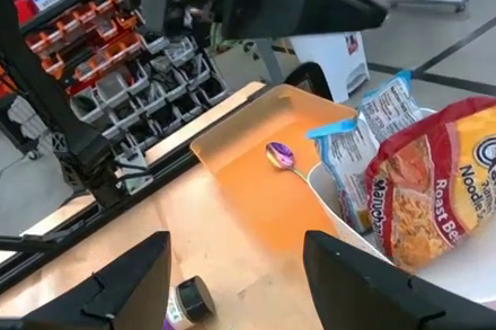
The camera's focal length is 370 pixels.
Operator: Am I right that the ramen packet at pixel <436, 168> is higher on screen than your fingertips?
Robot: Yes.
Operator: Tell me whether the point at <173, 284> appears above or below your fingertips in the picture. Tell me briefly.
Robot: In the picture, the point at <173, 284> is below the fingertips.
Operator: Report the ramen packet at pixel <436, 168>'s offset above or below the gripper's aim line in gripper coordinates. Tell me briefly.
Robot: It's 3.1 cm down.
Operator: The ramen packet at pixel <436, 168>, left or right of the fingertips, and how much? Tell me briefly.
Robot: 16.9 cm to the right, more or less.
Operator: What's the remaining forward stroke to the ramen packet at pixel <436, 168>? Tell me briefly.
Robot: Around 16.6 cm to go.
